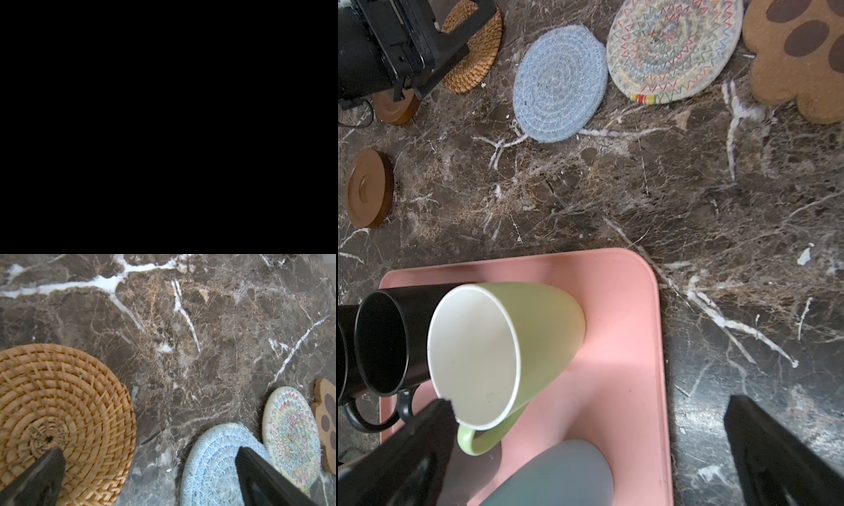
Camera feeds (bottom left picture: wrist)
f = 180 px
Tool tip up/down in camera frame to the rattan coaster at 19,426: Up
the rattan coaster at 19,426 left-right relation to gripper: Left
